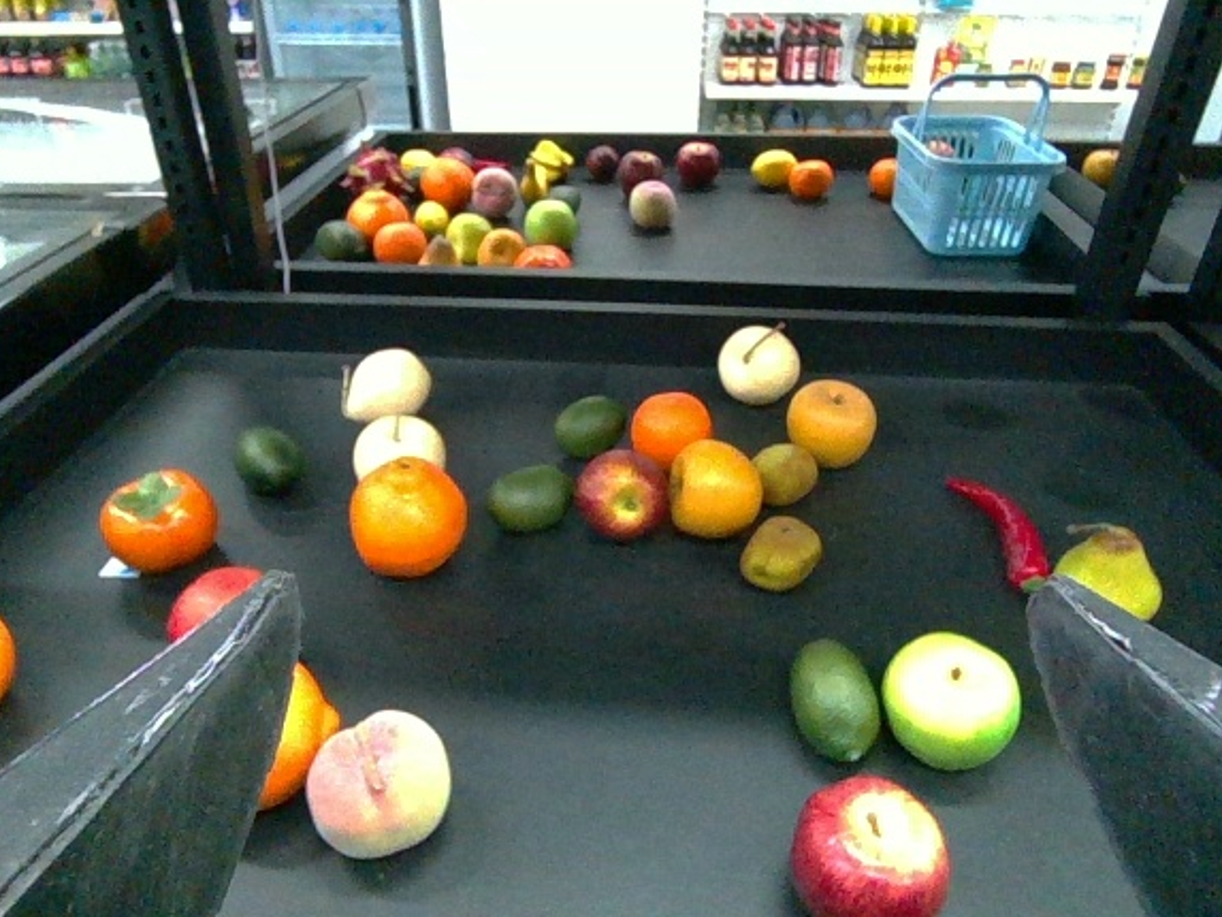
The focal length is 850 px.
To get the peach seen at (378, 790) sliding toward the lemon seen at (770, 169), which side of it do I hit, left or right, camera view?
Left.
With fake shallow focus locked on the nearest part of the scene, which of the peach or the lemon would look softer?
The lemon.
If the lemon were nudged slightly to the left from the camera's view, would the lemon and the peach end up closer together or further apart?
Closer together.
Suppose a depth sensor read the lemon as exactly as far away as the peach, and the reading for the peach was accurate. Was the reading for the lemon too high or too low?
Too low.
